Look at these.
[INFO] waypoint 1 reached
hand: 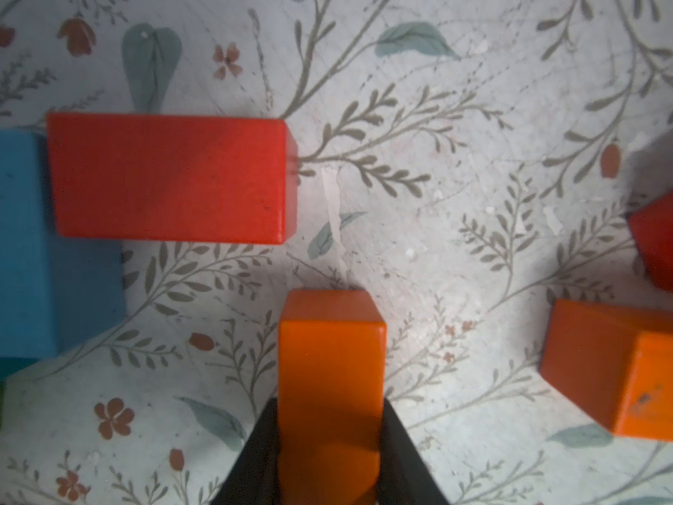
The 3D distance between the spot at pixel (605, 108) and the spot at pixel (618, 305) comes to 6.4 cm.
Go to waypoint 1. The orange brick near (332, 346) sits 7.4 cm from the camera.
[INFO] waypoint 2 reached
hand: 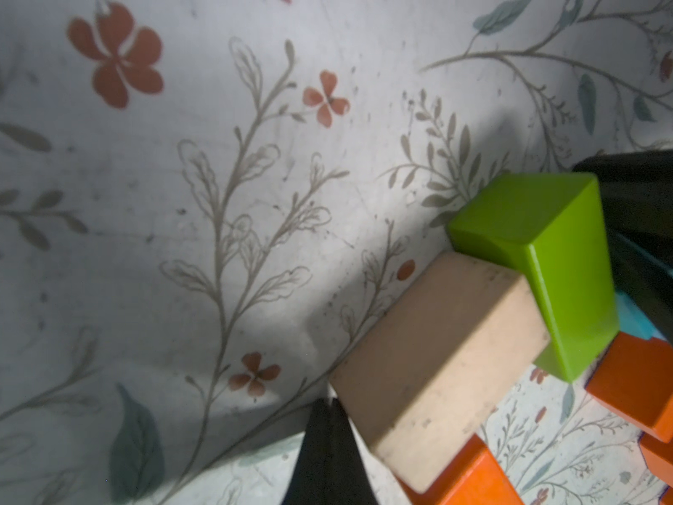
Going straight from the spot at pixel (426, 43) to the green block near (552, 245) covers 6.2 cm.
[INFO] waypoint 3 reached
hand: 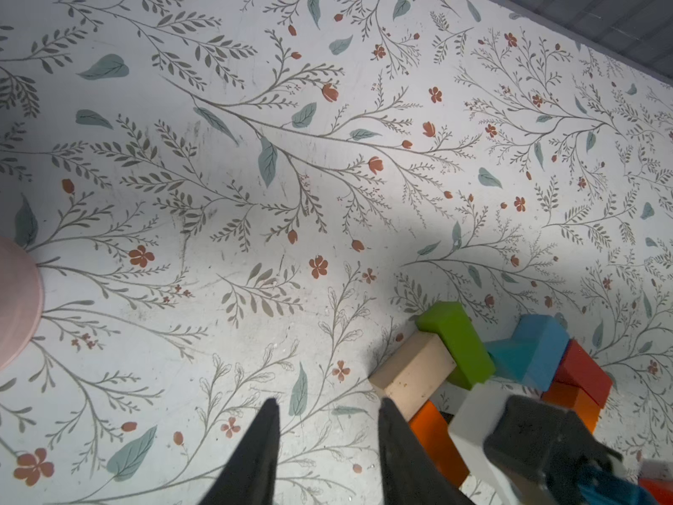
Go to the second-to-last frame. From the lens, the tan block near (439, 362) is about 7.4 cm away.
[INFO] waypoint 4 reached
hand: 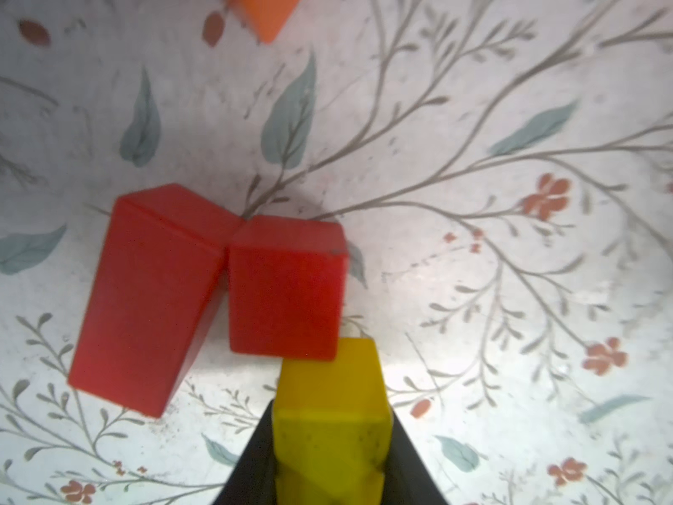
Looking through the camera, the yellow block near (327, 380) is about 7.9 cm away.
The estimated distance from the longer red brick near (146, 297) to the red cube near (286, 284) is 3.5 cm.
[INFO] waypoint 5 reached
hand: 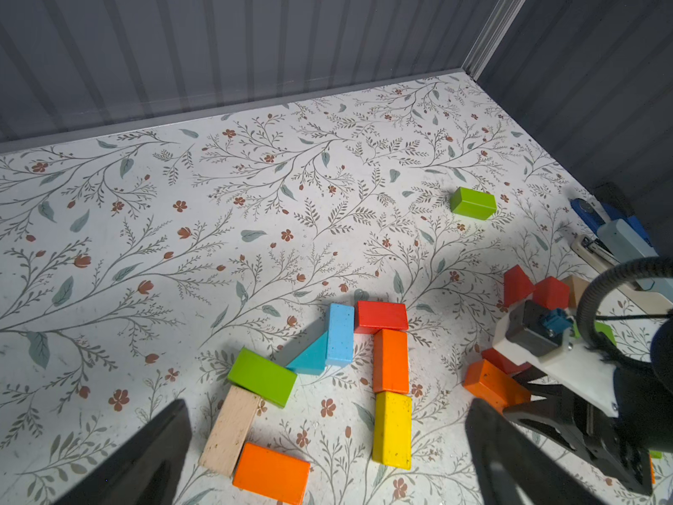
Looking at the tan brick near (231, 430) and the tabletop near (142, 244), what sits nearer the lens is the tan brick.
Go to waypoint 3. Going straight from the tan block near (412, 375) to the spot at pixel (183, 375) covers 16.0 cm.
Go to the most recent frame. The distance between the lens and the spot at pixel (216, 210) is 36.9 cm.
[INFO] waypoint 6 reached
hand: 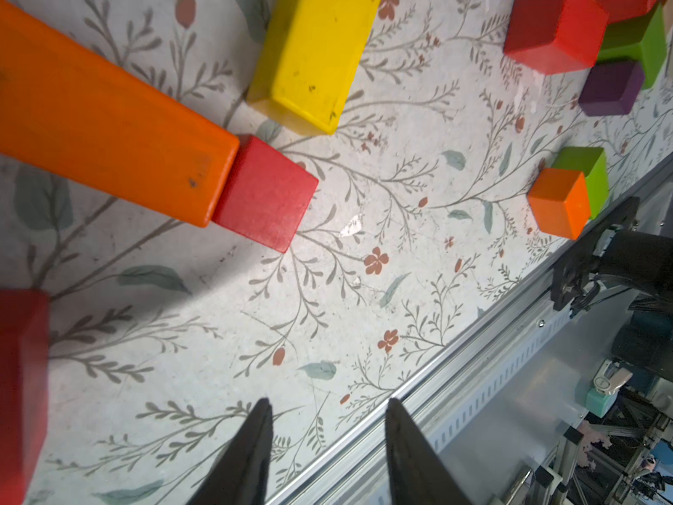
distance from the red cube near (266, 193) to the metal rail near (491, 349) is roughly 30.3 cm
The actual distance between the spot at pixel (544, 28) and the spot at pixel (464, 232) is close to 12.1 cm.
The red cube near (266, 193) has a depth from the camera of 9.5 cm.
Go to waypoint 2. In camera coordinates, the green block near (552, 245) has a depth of 7.7 cm.
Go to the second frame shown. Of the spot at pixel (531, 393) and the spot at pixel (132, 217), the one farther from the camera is the spot at pixel (531, 393).
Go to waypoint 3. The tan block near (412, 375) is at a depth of 21.0 cm.
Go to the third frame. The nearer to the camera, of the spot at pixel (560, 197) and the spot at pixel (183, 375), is the spot at pixel (183, 375).
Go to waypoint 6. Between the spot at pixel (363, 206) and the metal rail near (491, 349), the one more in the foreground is the spot at pixel (363, 206).
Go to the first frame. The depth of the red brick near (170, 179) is 6.7 cm.
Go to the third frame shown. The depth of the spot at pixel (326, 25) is 26.6 cm.
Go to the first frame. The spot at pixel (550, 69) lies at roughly 9.4 cm from the camera.
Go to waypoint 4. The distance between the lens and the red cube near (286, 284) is 7.1 cm.
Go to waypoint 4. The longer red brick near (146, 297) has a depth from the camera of 6.9 cm.
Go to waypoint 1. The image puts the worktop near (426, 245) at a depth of 10.0 cm.
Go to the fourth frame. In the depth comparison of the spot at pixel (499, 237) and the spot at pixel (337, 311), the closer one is the spot at pixel (337, 311).
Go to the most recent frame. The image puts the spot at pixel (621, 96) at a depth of 23.6 cm.
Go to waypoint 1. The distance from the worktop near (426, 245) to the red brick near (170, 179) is 8.1 cm.
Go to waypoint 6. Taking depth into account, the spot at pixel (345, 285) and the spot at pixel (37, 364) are 12.9 cm apart.
